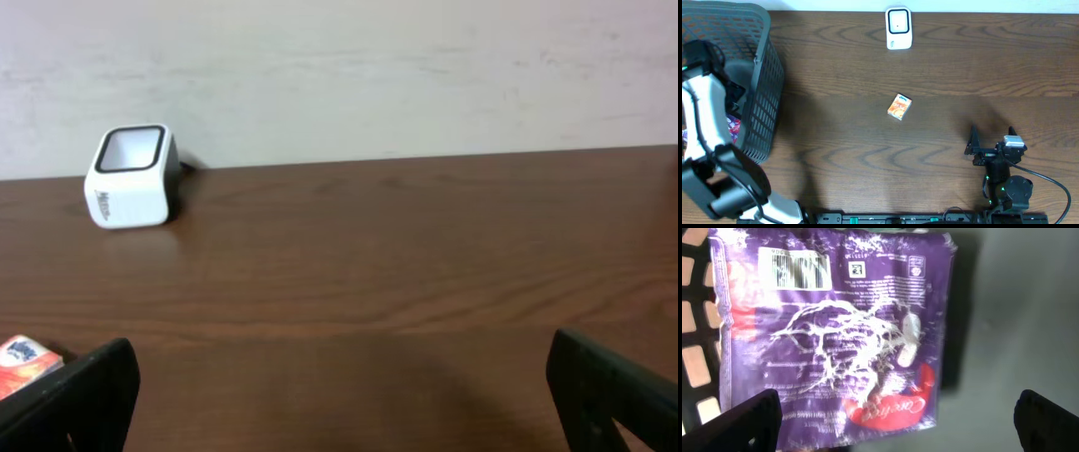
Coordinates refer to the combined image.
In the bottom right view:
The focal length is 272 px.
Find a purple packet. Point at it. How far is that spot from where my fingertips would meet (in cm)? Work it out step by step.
Where the fingertips would meet: at (894, 405), depth ≈ 9.5 cm
Purple packet: at (832, 326), depth ≈ 13.7 cm
Forward = object depth - fingertip depth = 13.7 - 9.5 = 4.2 cm
Right of the fingertips ≈ -3.1 cm
Down from the fingertips ≈ -2.5 cm
Straight-line distance = sqrt(forward^2 + right^2 + down^2) = sqrt(4.2^2 + (-3.1)^2 + (-2.5)^2) = 5.8 cm
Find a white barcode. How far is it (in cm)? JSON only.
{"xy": [795, 268], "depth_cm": 12.8}
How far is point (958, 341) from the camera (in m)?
0.208
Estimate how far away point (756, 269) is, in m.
0.125
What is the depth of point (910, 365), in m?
0.149
